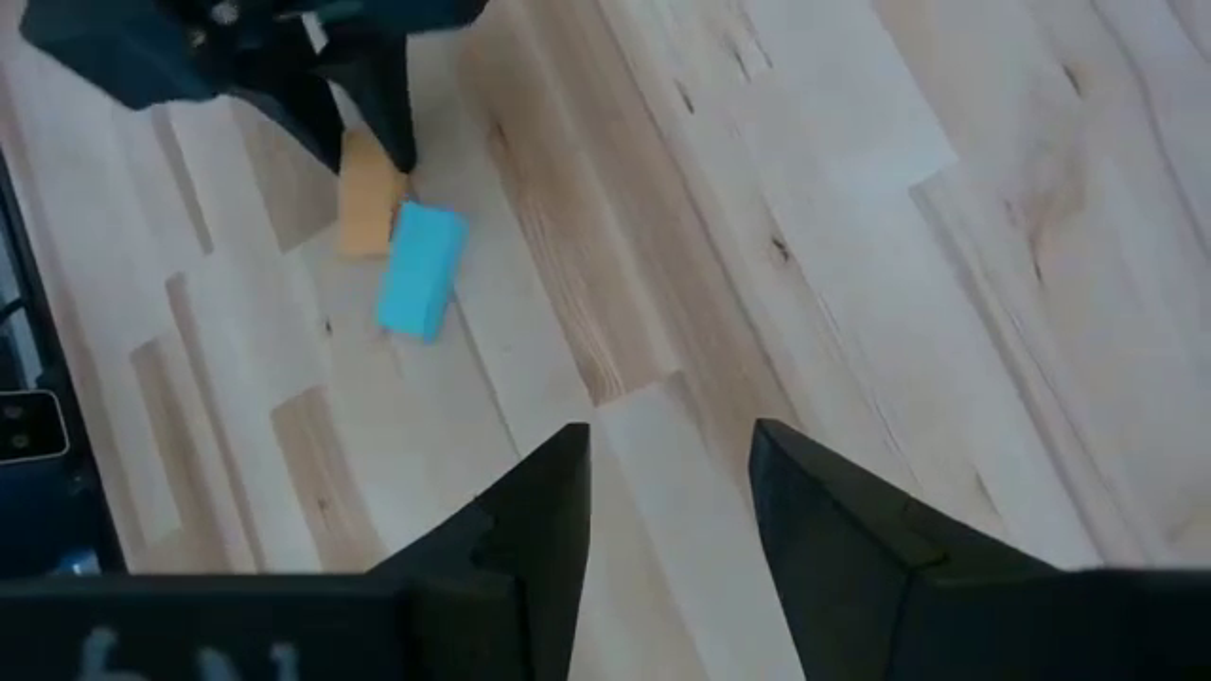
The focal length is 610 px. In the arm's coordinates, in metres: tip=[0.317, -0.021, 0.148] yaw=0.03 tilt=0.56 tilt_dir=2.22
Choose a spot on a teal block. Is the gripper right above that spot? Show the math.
Teal block: pixel (430, 229)
Spot straight below the gripper: (763, 420)
Offset right in the picture ~ -0.149 m
Offset up in the picture ~ 0.089 m
Picture right, in the arm's axes = (cos(yaw), sin(yaw)) = (cos(0.03), sin(0.03)) = (1.000, 0.030)
Picture up, in the arm's axes = (-sin(yaw), cos(yaw)) = (-0.030, 1.000)
Move = offset right * picture right + offset up * picture up = -0.149 * (1.000, 0.030) + 0.089 * (-0.030, 1.000) = (-0.152, 0.085) m
New position = tip + move = (0.317, -0.021) + (-0.152, 0.085) = (0.165, 0.064) m
Distance to move = sqrt((-0.152)**2 + 0.085**2) = 0.174 m
Lined up (within 0.02 m)? 0.174 >= 0.02, so no
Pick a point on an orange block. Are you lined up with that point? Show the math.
Orange block: pixel (371, 180)
Spot straight below the gripper: (763, 420)
Offset right in the picture ~ -0.183 m
Offset up in the picture ~ 0.116 m
Picture right, in the arm's axes = (cos(yaw), sin(yaw)) = (cos(0.03), sin(0.03)) = (1.000, 0.030)
Picture up, in the arm's axes = (-sin(yaw), cos(yaw)) = (-0.030, 1.000)
Move = offset right * picture right + offset up * picture up = -0.183 * (1.000, 0.030) + 0.116 * (-0.030, 1.000) = (-0.186, 0.111) m
New position = tip + move = (0.317, -0.021) + (-0.186, 0.111) = (0.131, 0.090) m
Distance to move = sqrt((-0.186)**2 + 0.111**2) = 0.217 m
Lined up (within 0.02 m)? 0.217 >= 0.02, so no
